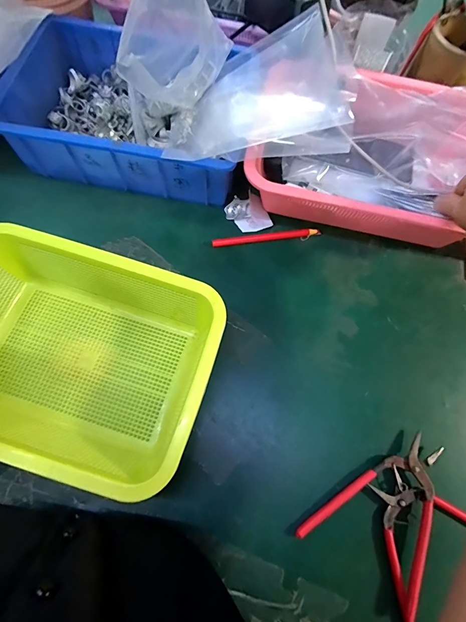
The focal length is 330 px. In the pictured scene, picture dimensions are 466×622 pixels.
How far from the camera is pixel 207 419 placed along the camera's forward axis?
351 mm

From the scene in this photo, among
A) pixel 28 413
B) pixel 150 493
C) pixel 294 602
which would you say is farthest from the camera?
pixel 28 413

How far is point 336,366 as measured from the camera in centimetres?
37.1

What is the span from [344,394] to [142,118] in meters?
0.427

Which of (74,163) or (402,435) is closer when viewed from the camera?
(402,435)

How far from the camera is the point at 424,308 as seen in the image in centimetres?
40.6

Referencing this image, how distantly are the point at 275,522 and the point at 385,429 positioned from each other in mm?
150

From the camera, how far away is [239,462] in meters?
0.333

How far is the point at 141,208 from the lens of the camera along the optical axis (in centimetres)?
44.1

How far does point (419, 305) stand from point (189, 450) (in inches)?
12.74

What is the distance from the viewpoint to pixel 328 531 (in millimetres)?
313

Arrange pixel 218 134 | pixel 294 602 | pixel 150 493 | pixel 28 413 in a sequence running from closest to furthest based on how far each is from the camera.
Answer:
pixel 150 493, pixel 294 602, pixel 28 413, pixel 218 134

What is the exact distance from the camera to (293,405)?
0.356 m

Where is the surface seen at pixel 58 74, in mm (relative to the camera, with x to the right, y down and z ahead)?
(-249, -338, 467)

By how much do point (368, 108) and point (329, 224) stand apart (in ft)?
0.482

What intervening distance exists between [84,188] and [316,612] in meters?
0.543

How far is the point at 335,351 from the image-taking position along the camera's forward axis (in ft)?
1.238

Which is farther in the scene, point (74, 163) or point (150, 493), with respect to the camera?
point (74, 163)

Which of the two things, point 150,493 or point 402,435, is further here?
point 402,435

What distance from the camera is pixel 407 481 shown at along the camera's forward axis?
1.080 feet

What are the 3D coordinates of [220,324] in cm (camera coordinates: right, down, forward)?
(-1.1, 1.2, 30.4)

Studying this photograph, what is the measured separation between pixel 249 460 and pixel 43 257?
12.11 inches

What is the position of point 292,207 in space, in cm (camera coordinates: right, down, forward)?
(7.8, -13.5, 42.9)
